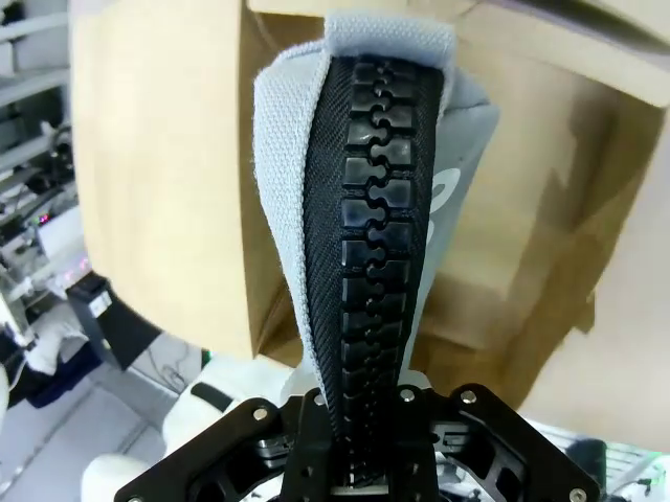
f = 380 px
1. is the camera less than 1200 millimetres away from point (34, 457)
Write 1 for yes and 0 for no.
0
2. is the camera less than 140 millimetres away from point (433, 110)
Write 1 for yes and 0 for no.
1
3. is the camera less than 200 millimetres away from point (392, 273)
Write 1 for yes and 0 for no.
1
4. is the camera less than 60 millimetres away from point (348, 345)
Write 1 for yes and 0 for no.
0
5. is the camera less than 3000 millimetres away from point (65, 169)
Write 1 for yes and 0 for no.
1
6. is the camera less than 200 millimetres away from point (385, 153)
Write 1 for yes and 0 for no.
1
